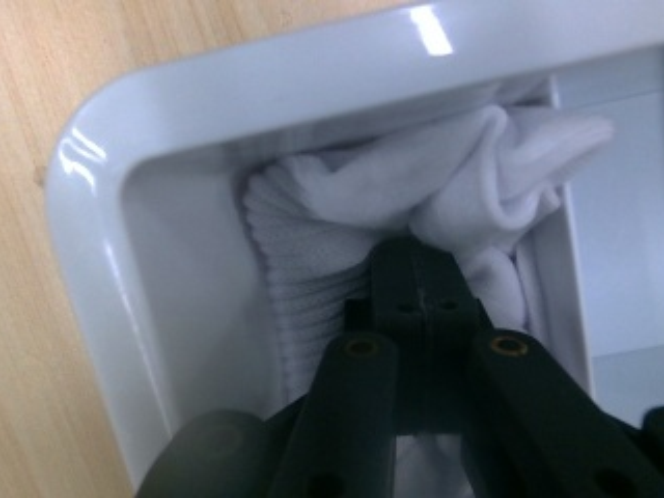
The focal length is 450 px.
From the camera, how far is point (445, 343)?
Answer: It's roughly 7.4 cm from the lens.
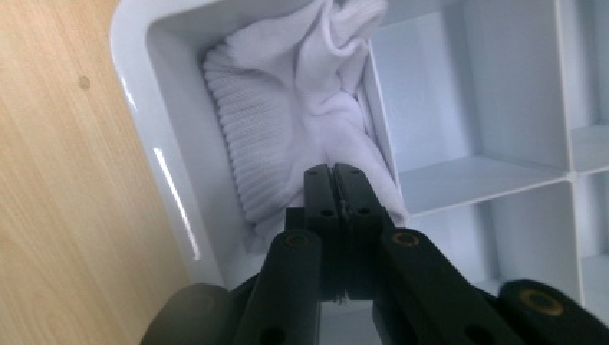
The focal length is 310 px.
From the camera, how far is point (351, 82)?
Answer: It's roughly 11.4 cm from the lens.
